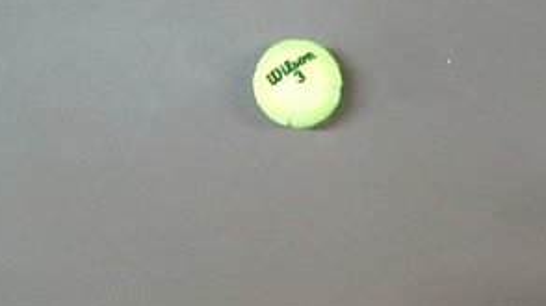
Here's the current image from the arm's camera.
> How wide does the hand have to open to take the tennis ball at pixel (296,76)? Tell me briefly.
Looks like 0.066 m.
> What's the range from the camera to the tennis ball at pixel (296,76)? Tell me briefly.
About 0.539 m from the camera.
